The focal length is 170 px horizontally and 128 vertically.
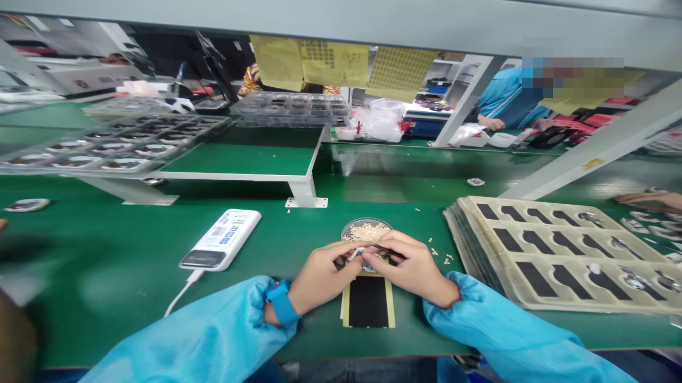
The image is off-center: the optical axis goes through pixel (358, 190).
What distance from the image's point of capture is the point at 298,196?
35.6 centimetres

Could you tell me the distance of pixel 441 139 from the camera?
2.287 feet

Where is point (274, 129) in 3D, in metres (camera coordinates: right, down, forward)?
(-0.236, -0.227, 0.468)

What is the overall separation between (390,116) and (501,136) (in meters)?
0.539

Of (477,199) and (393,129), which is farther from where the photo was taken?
(393,129)

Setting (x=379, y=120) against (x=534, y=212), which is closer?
(x=534, y=212)

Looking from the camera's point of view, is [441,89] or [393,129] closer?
[393,129]

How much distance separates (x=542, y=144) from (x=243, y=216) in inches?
49.63

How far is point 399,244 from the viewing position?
24.4 centimetres

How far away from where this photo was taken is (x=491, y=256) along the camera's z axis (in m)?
0.269

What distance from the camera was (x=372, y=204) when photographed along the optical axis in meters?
0.433

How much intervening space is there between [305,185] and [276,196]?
0.496 ft

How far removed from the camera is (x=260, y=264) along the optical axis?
0.303m

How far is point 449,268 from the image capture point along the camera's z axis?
32.2cm

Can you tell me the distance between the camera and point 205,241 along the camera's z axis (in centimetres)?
30.6

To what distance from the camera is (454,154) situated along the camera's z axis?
78.7cm

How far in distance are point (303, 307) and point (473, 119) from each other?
39.44 inches

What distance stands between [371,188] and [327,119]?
0.274 metres

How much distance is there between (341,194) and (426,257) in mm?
300

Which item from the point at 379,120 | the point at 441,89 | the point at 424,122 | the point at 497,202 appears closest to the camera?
the point at 497,202

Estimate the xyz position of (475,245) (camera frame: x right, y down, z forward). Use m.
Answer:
(0.216, 0.135, 0.306)

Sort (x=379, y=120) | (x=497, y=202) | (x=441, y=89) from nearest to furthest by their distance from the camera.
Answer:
(x=497, y=202), (x=379, y=120), (x=441, y=89)

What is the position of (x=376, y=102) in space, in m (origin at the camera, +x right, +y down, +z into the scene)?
(0.068, -0.444, 0.632)
